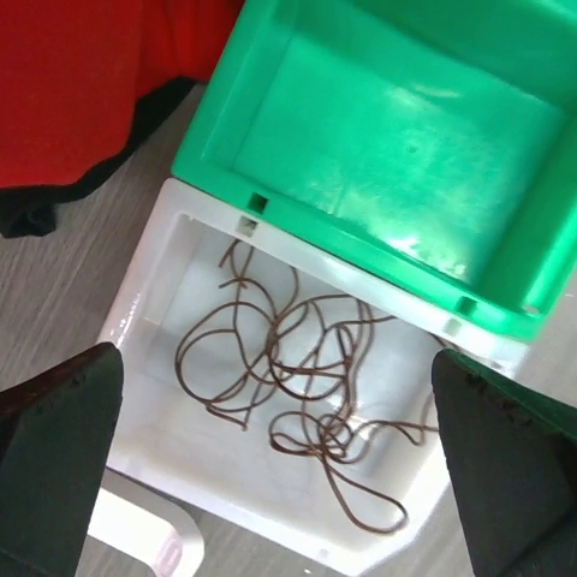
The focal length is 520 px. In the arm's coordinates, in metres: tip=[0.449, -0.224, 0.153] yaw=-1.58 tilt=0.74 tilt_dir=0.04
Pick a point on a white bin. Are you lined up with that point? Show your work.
White bin: pixel (183, 451)
Where the gripper would land, going straight down: (290, 292)
Gap right in the picture ≈ -0.047 m
Gap up in the picture ≈ -0.066 m
Picture right, in the arm's axes = (cos(yaw), sin(yaw)) = (cos(-1.58), sin(-1.58)) = (-0.009, -1.000)
Picture up, in the arm's axes = (-sin(yaw), cos(yaw)) = (1.000, -0.009)
Move = gap right * picture right + gap up * picture up = -0.047 * (-0.009, -1.000) + (-0.066) * (1.000, -0.009) = (-0.066, 0.048) m
Target = tip + move = (0.449, -0.224) + (-0.066, 0.048) = (0.383, -0.176) m
Distance to move = sqrt((-0.066)^2 + 0.048^2) = 0.082 m
Lined up (within 0.02 m)? 0.082 >= 0.02, so no
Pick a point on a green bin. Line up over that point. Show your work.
Green bin: pixel (420, 129)
Where the gripper would land, going straight down: (290, 292)
Gap right in the picture ≈ 0.065 m
Gap up in the picture ≈ 0.084 m
Picture right, in the arm's axes = (cos(yaw), sin(yaw)) = (cos(-1.58), sin(-1.58)) = (-0.009, -1.000)
Picture up, in the arm's axes = (-sin(yaw), cos(yaw)) = (1.000, -0.009)
Move = gap right * picture right + gap up * picture up = 0.065 * (-0.009, -1.000) + 0.084 * (1.000, -0.009) = (0.083, -0.066) m
Target = tip + move = (0.449, -0.224) + (0.083, -0.066) = (0.532, -0.290) m
Distance to move = sqrt(0.083^2 + (-0.066)^2) = 0.106 m
Lined up before the move (within 0.02 m)? 0.106 >= 0.02, so no
